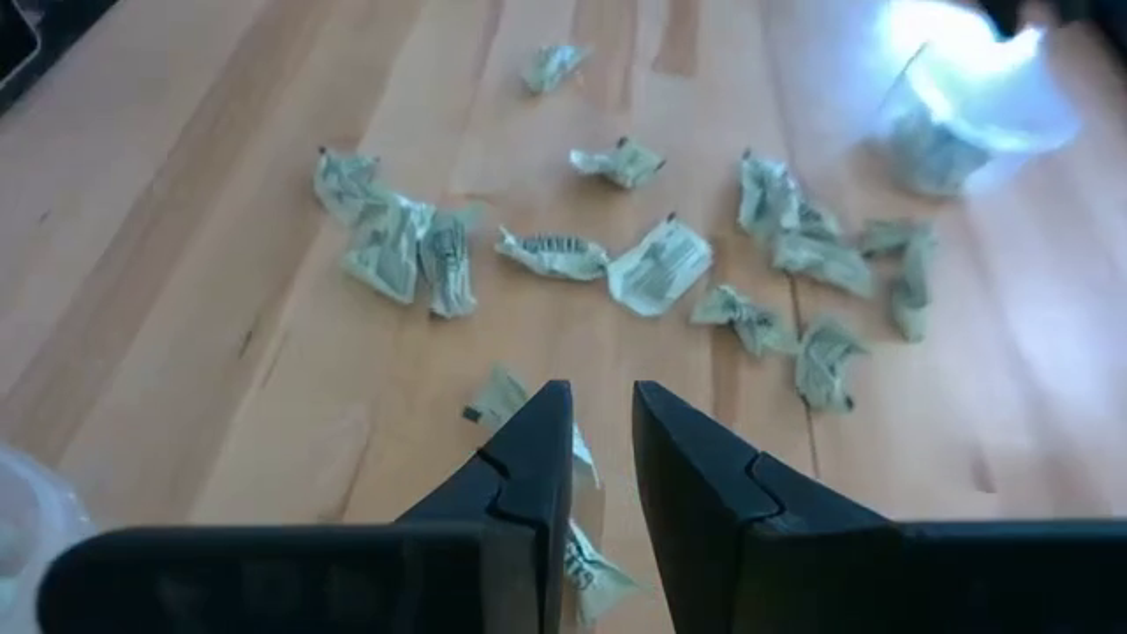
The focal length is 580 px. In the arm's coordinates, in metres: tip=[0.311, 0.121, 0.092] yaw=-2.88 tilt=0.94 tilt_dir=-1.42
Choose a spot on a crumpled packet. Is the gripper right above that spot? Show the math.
Crumpled packet: at (581, 562)
Spot straight below the gripper: (545, 533)
Offset right in the picture ≈ 0.011 m
Offset up in the picture ≈ -0.010 m
Picture right, in the arm's axes = (cos(yaw), sin(yaw)) = (cos(-2.88), sin(-2.88)) = (-0.966, -0.259)
Picture up, in the arm's axes = (-sin(yaw), cos(yaw)) = (0.259, -0.966)
Move = offset right · picture right + offset up · picture up = 0.011 · (-0.966, -0.259) + (-0.010) · (0.259, -0.966) = (-0.013, 0.007) m
New position = tip + move = (0.311, 0.121) + (-0.013, 0.007) = (0.298, 0.128) m
Length of the move = √((-0.013)² + 0.007²) = 0.015 m
Lined up (within 0.02 m)? 0.015 < 0.02, so yes
